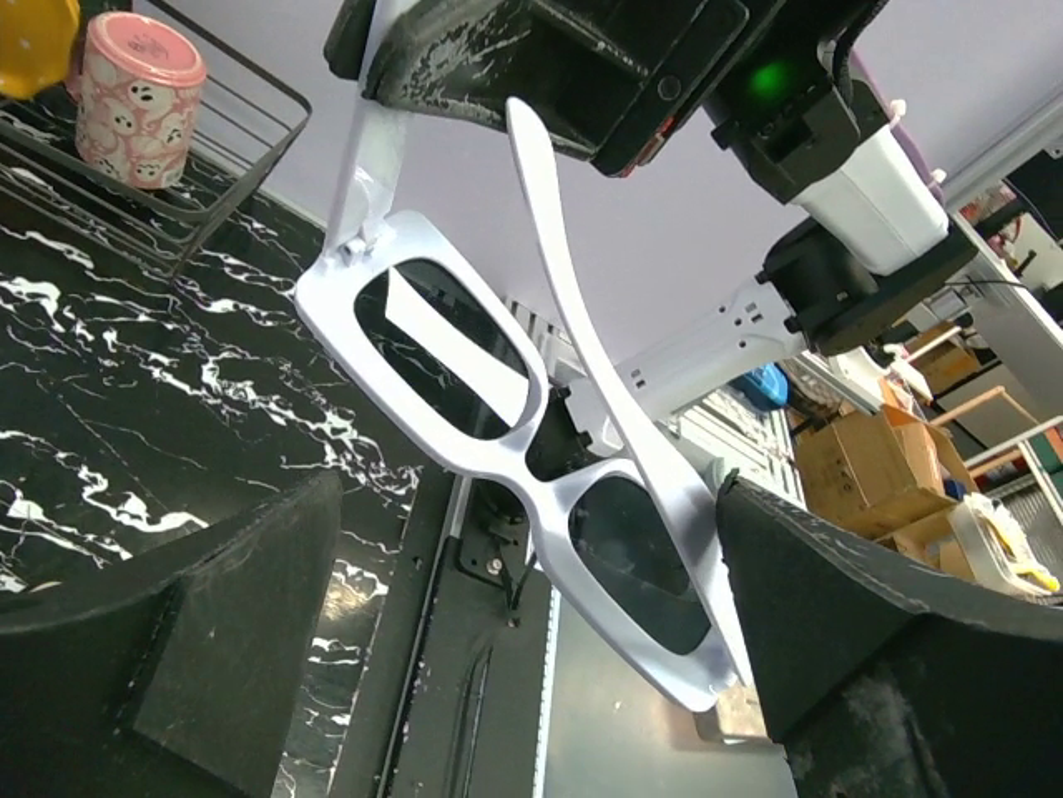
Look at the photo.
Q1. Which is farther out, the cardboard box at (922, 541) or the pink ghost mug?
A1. the cardboard box

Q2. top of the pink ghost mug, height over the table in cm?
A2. 14.0 cm

